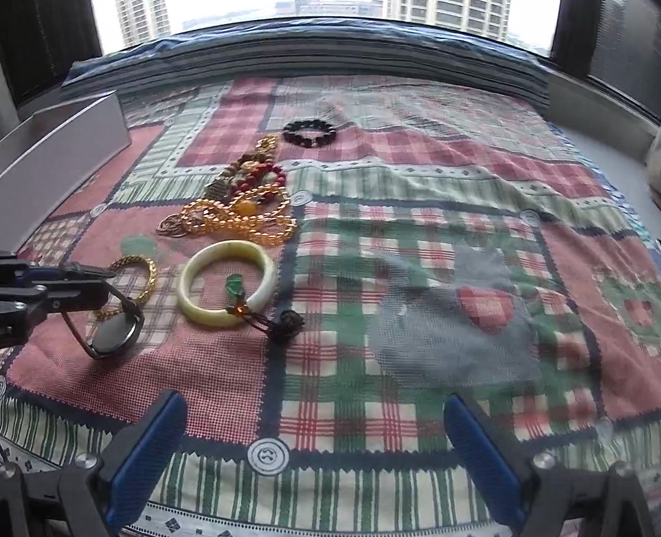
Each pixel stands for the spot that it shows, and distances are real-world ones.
The spot at pixel [162, 219] and the spot at pixel [214, 201] are 2.5 inches apart.
From where the picture was taken, the spot at pixel [220, 189] is about 12.1 inches away.
Of the spot at pixel [352, 106] and the spot at pixel [162, 219], the camera is closer to the spot at pixel [162, 219].
